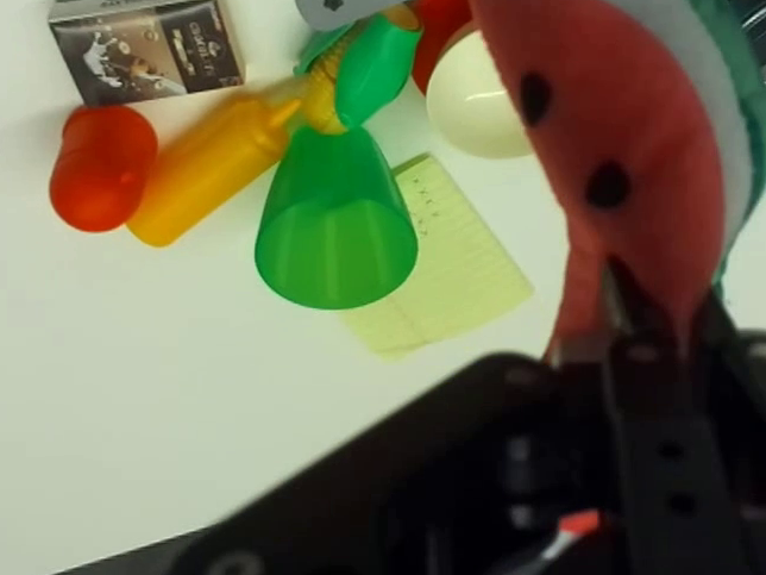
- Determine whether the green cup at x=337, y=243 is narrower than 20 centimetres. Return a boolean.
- true
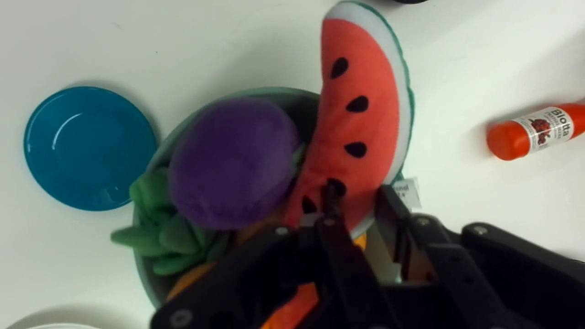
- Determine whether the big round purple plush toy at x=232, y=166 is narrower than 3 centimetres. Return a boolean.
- false
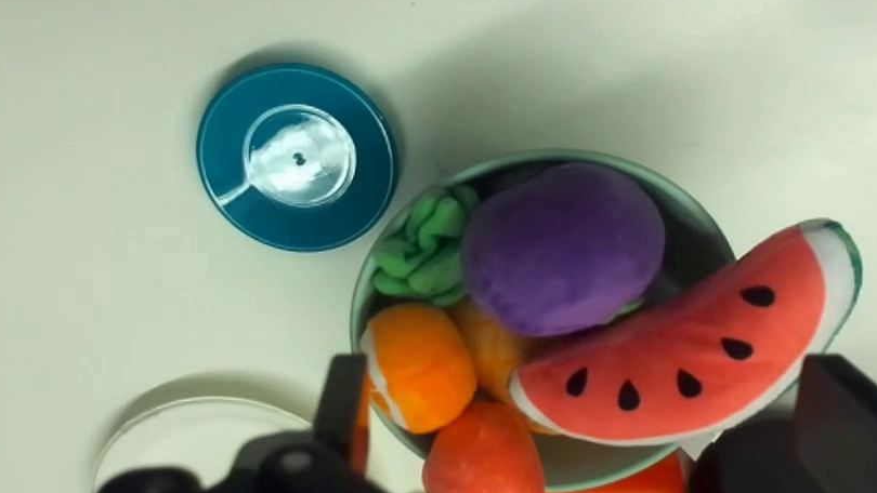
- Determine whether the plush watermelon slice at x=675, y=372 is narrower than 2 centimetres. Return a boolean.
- false
